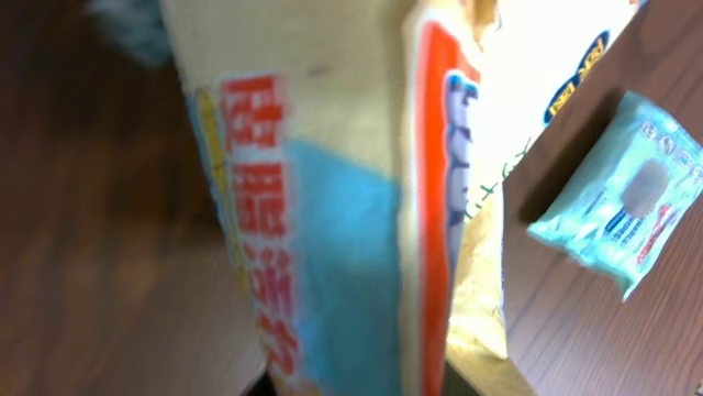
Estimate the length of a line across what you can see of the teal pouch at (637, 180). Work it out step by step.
Physical size: about 12.1 cm
Edges: (579, 262), (679, 124)
Size in the image = sqrt((679 - 579)^2 + (262 - 124)^2) = 170 px
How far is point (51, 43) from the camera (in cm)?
16.2
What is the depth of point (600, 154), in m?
0.24
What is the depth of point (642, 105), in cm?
24.4
